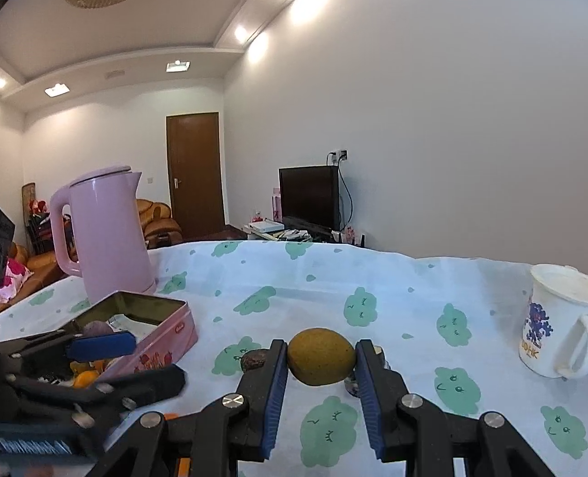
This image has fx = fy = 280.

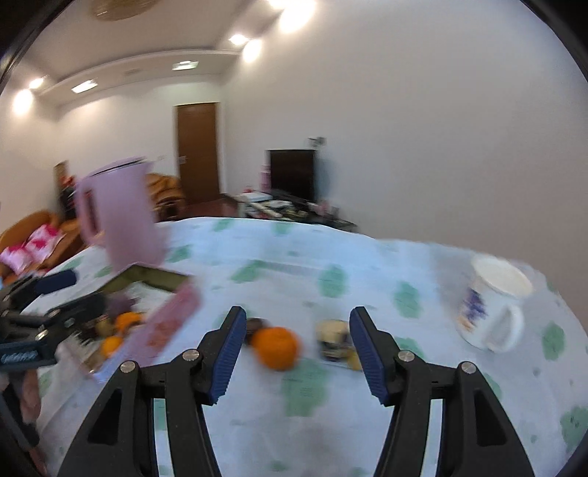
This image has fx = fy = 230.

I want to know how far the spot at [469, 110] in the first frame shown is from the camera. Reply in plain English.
Roughly 1.009 m.
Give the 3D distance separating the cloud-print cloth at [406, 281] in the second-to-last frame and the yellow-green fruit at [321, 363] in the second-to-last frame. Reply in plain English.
They're about 0.278 m apart.
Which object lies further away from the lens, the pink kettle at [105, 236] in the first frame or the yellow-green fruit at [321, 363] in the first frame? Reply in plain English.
The pink kettle is the more distant one.
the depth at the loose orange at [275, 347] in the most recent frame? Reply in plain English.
Roughly 0.206 m from the viewpoint.
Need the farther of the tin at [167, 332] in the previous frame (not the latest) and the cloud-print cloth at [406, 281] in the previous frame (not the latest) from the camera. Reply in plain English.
My answer is the cloud-print cloth.
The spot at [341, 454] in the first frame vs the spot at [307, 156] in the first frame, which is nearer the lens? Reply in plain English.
The spot at [341, 454] in the first frame sits closer.
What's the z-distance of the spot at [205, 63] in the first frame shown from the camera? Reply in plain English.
Roughly 3.428 m from the viewpoint.
